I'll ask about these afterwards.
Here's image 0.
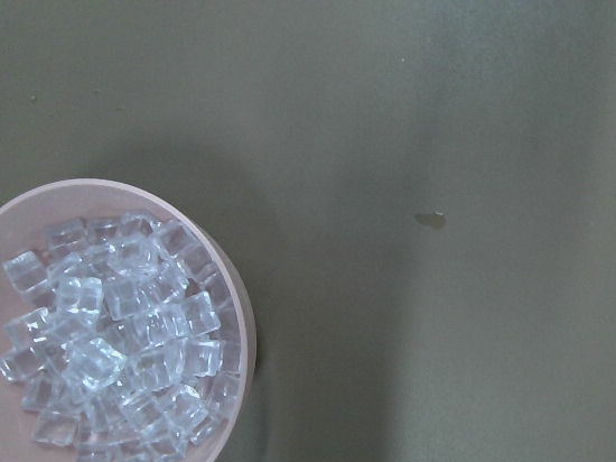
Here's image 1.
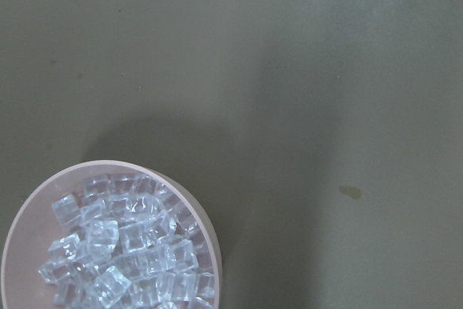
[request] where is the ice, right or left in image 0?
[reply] Left
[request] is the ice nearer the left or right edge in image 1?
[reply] Left
